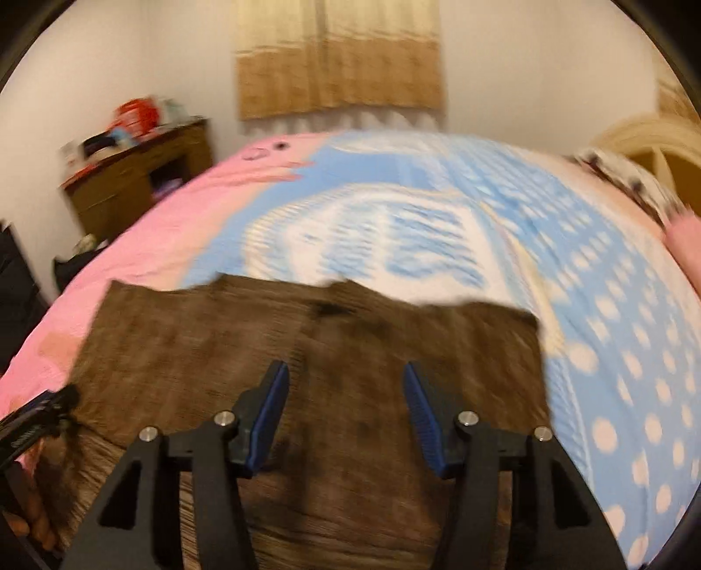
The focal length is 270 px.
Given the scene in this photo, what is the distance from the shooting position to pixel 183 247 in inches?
11.50

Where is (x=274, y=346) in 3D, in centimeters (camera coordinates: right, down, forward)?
(-4.2, 2.9, 16.4)

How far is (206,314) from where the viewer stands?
0.646 ft

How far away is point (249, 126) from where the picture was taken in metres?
1.600

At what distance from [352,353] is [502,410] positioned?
0.306 ft

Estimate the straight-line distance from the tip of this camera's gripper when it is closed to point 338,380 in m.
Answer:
0.017

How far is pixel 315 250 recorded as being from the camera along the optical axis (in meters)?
0.258

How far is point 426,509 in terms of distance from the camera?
0.091 metres

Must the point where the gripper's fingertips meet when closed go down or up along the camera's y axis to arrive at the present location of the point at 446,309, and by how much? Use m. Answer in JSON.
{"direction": "up", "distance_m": 0.030}

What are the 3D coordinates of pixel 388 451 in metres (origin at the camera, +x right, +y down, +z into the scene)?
(0.023, 0.074, 0.114)

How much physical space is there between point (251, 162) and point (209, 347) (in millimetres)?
642

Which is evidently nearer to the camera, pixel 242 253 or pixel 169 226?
pixel 242 253

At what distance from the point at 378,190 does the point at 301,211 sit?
125 millimetres

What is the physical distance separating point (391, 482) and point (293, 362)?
87mm

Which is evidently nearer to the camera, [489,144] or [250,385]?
[250,385]

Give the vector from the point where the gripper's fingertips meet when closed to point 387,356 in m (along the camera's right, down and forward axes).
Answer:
(0.025, -0.004, 0.023)

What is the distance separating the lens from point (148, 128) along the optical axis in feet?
4.047

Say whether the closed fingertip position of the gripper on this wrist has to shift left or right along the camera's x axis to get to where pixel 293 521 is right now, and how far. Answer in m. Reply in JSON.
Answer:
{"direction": "left", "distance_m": 0.024}

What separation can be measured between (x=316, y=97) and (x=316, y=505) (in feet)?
6.282

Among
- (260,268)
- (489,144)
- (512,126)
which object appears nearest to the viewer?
(260,268)

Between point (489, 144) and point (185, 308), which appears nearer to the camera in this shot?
point (185, 308)

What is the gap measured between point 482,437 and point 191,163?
2082 millimetres

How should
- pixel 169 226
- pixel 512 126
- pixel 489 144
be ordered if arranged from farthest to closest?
pixel 512 126 > pixel 489 144 > pixel 169 226

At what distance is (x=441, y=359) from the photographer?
0.473 ft

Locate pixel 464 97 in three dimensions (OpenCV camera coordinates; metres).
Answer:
(0.809, -1.333, 1.259)

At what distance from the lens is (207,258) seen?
266mm

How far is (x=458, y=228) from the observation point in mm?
279
